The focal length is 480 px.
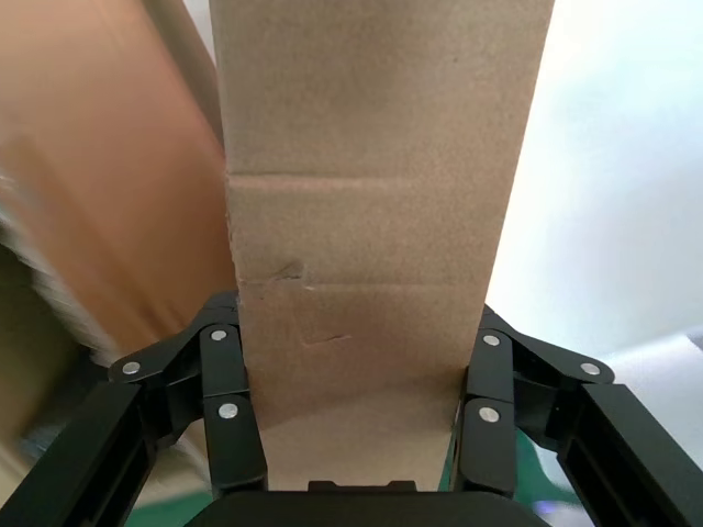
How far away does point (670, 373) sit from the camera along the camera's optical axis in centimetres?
90.9

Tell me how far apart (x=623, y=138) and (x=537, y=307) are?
0.511 ft

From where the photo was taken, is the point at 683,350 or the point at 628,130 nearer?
the point at 628,130

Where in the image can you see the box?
(371, 220)

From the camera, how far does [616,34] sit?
32.7 cm

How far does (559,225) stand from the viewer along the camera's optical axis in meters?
0.402

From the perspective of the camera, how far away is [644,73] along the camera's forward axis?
342 mm

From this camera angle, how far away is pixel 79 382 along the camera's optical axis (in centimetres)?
46.6

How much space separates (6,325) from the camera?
44.2 cm

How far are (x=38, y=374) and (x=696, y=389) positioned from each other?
3.322 feet

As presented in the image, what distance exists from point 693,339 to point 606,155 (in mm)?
754

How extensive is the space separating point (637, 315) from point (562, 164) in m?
0.177

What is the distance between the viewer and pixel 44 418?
430 mm

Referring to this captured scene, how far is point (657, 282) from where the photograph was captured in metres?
0.437

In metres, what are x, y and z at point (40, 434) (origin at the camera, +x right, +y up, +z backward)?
(-0.287, -0.158, -0.412)

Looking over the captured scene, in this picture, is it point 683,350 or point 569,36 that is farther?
point 683,350

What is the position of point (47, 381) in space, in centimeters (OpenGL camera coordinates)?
(-31.3, -12.2, -46.3)

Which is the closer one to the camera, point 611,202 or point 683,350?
point 611,202
